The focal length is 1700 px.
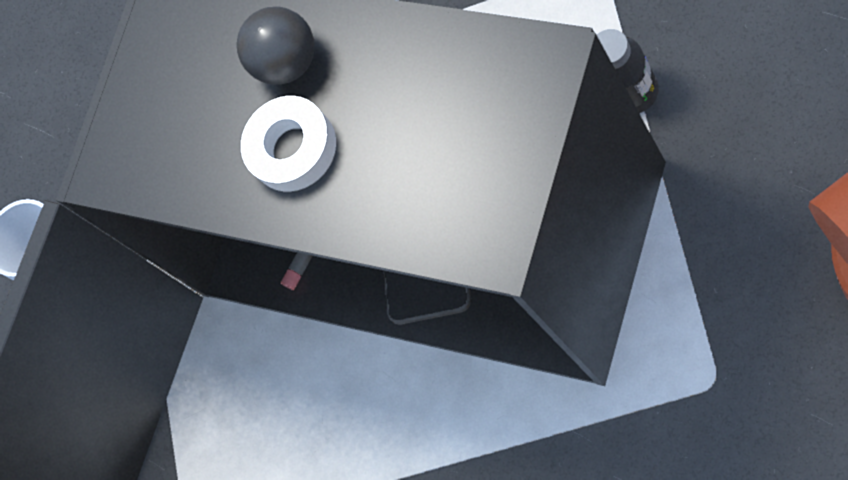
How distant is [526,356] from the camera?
1.395 meters

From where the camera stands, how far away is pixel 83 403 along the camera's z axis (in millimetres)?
1379

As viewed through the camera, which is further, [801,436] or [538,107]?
[801,436]

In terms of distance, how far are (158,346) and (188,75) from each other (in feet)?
0.927

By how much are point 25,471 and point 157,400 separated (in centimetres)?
17.9

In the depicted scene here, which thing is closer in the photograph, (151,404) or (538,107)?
(538,107)

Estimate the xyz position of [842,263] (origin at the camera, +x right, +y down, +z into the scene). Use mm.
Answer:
(322, 18, 1309)

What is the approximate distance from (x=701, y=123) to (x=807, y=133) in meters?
0.088

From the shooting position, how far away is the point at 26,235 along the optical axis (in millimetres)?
1523

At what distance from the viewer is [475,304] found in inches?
56.09

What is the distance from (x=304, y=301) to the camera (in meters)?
1.477

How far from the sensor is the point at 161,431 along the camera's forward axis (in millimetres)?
1493

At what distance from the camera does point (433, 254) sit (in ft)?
3.859

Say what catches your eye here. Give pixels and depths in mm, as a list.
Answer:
- ball (275, 45): 1211 mm

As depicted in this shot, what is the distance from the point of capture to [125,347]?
1.418 m

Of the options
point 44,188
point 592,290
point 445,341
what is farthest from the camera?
point 44,188

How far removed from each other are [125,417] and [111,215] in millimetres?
191

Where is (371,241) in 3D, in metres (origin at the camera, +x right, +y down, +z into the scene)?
(-0.037, 0.001, 1.195)
